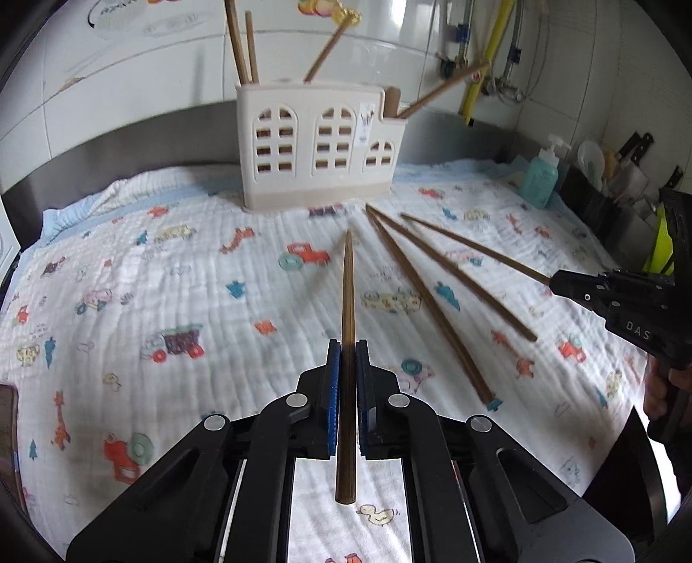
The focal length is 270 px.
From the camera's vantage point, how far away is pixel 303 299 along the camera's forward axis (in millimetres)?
201

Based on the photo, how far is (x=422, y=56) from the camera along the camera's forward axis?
33.0 cm

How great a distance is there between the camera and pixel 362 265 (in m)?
0.23

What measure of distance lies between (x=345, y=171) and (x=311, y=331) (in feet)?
0.62

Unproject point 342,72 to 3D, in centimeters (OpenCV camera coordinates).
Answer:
(-1.0, -32.4, 32.3)

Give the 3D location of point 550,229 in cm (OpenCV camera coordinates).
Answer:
(35.8, -9.0, 36.8)

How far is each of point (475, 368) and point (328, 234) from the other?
0.601ft

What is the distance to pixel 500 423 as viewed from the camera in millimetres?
141

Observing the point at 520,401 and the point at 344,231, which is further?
the point at 344,231

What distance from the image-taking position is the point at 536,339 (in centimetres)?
19.4

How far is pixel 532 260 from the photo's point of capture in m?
0.29

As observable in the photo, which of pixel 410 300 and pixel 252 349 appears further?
pixel 410 300

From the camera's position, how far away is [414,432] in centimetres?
6.0

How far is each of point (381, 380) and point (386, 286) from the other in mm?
138

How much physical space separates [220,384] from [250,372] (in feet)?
0.07

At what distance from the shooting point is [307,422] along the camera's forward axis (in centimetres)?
6.9

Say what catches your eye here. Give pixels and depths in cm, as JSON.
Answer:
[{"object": "cream utensil holder", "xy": [320, 147], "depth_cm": 25.2}, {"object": "long brown chopstick", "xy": [347, 298], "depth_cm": 15.5}, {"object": "cartoon-print cloth", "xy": [129, 269], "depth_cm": 19.5}]

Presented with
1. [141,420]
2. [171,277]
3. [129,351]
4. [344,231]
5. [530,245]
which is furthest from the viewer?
[530,245]
